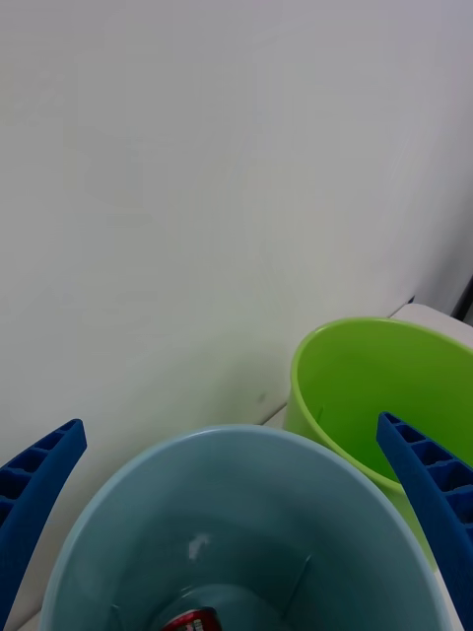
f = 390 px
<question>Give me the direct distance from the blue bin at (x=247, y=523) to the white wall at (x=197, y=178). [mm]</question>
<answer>The distance is about 234 mm.</answer>
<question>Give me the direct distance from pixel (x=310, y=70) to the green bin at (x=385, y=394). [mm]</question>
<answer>The distance is about 276 mm.</answer>
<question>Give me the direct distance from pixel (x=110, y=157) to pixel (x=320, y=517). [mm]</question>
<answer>The distance is about 237 mm.</answer>
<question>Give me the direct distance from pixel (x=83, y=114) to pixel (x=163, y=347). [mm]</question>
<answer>The distance is about 167 mm.</answer>
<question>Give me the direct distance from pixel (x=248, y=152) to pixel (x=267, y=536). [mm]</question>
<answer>The distance is about 266 mm.</answer>
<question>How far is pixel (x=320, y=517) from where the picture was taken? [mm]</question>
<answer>Somewhere near 236 mm.</answer>
